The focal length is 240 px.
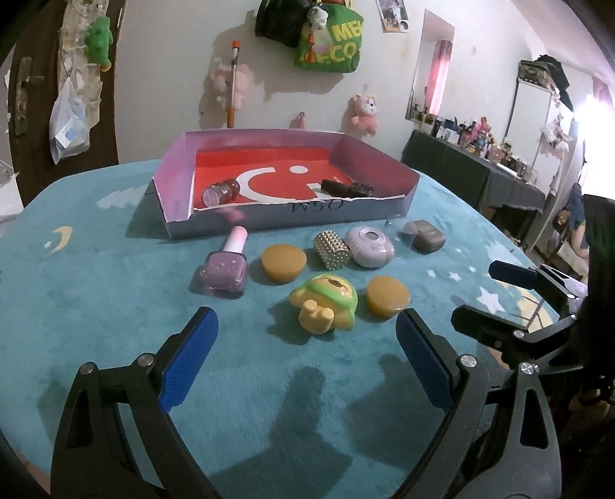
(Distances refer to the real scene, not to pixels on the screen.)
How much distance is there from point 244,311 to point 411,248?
202 millimetres

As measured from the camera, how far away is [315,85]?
1077mm

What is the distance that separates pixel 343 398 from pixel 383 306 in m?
0.077

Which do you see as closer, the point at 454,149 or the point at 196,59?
the point at 196,59

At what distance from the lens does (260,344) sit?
5.89 inches

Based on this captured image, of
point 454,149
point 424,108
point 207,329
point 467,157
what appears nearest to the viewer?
point 207,329

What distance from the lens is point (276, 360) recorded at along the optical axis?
141 mm

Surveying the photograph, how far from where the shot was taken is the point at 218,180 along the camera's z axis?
34.1 centimetres

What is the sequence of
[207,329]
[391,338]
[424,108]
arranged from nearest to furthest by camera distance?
[207,329]
[391,338]
[424,108]

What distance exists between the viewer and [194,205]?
0.275 meters

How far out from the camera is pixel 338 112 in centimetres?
120.8

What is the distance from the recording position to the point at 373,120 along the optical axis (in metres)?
1.194

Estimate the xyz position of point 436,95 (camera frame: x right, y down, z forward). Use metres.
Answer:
(0.913, -1.039, 1.223)

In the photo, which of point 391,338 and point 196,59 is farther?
point 196,59

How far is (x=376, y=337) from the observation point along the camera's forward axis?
0.164 m

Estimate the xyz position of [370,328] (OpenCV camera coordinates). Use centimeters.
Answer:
(5.0, 6.5, 17.0)

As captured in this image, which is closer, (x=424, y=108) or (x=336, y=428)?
(x=336, y=428)

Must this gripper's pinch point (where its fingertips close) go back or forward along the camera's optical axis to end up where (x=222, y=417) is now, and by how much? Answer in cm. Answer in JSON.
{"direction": "back", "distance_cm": 2.7}

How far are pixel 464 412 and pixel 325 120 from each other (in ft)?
4.614

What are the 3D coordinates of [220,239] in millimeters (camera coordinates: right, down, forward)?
(-86, -6, 230)

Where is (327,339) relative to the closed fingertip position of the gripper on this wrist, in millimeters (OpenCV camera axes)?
(16, 33, 29)

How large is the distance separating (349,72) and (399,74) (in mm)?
424

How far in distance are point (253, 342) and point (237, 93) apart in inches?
45.11

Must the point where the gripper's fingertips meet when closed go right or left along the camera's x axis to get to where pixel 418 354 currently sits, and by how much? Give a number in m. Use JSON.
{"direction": "right", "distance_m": 0.048}

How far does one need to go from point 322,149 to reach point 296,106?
896mm

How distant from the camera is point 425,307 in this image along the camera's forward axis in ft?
0.631

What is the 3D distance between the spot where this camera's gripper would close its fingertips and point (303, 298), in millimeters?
25
